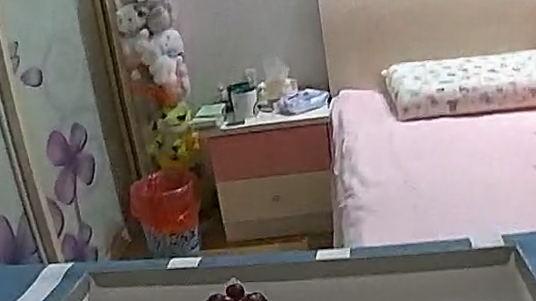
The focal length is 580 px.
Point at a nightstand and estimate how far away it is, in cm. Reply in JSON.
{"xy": [271, 164], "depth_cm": 210.3}
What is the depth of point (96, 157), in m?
2.179
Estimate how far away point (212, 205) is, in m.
2.306
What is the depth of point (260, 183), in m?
2.136
